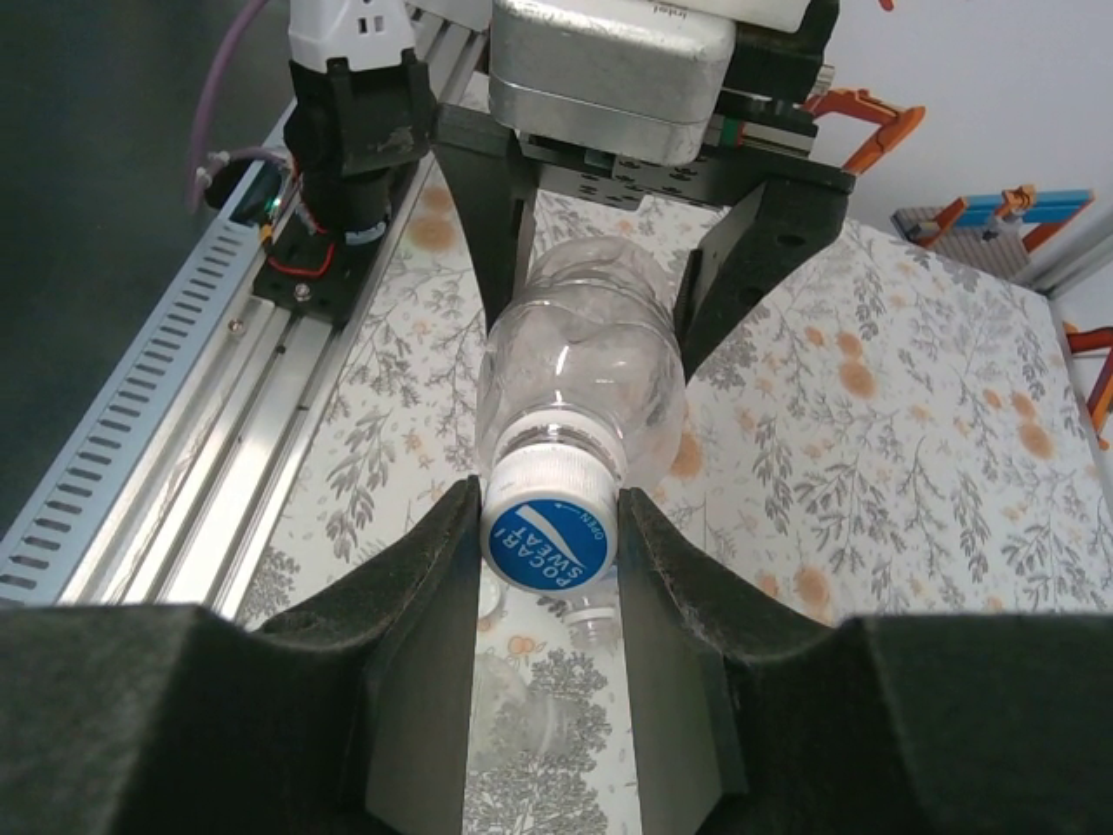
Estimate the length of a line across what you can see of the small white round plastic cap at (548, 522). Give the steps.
True size ≈ 3.2 cm
Opposite edges: (548, 442), (548, 594)
Size in pixels = 594 − 442 = 152 px
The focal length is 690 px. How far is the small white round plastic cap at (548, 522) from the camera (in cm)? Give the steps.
Depth = focal length × true size / size in pixels = 690 × 3.2 / 152 = 14.5 cm
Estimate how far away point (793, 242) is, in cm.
18.3
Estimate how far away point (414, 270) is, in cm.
54.3
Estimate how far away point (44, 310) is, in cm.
43.9
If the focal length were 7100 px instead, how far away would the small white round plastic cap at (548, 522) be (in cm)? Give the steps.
Depth = focal length × true size / size in pixels = 7100 × 3.2 / 152 = 149.5 cm
